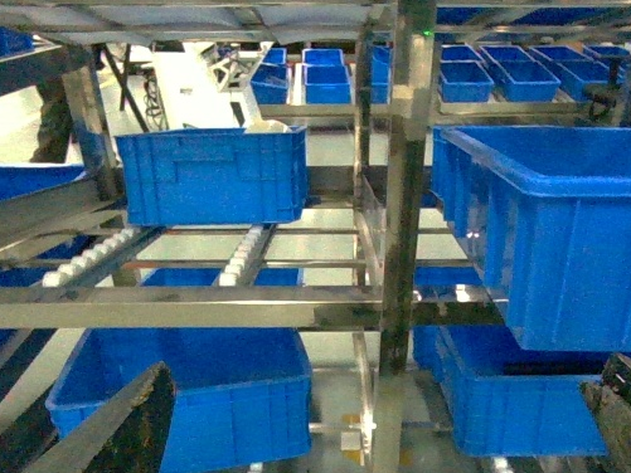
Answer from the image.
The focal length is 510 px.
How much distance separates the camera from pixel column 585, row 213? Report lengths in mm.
421 millimetres
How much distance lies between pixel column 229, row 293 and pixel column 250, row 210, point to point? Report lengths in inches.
11.2 inches
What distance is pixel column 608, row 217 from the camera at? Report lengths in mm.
420 millimetres
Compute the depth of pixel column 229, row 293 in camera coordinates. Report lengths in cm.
65.5 centimetres
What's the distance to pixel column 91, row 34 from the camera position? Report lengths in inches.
38.2 inches
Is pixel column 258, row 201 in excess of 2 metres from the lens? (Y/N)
N
